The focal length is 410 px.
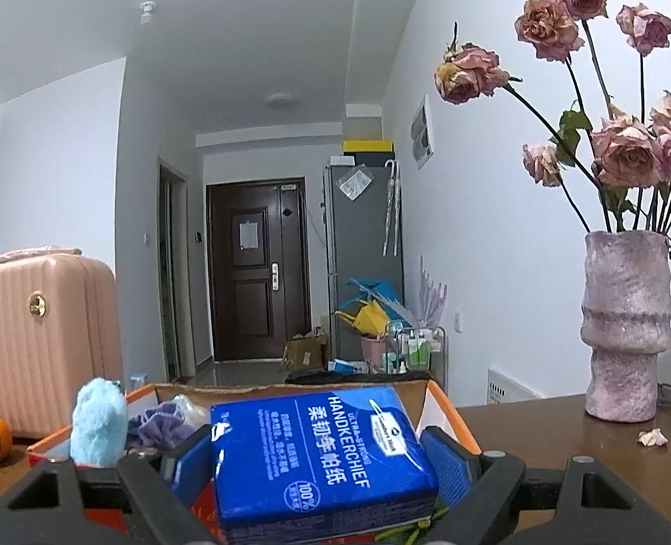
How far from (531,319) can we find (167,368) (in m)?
3.179

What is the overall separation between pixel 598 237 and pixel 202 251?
4494 millimetres

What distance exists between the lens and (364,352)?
274.4 centimetres

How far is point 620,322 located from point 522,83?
35.98 inches

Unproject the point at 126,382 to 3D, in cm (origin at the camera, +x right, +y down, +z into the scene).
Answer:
(-145.5, 72.9, 251.7)

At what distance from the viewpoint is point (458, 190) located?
5.745ft

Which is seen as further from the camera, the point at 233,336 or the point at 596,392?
the point at 233,336

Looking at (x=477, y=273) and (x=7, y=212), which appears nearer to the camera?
(x=477, y=273)

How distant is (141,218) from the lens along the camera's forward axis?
295.1 cm

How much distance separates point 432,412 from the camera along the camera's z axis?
1.235 ft

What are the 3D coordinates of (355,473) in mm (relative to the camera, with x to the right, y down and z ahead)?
(6, 59, 110)

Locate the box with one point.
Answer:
[442,407]

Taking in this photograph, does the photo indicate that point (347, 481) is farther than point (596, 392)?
No

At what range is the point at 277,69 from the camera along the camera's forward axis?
3136mm

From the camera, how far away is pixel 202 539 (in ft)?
0.175

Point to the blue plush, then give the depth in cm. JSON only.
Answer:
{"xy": [99, 426], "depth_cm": 23.7}

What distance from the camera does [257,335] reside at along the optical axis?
185.36 inches

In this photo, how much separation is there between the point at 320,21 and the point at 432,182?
142.3 cm

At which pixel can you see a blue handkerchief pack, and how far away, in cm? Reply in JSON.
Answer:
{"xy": [321, 456], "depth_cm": 11.5}

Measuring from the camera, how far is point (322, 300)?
474.5 cm
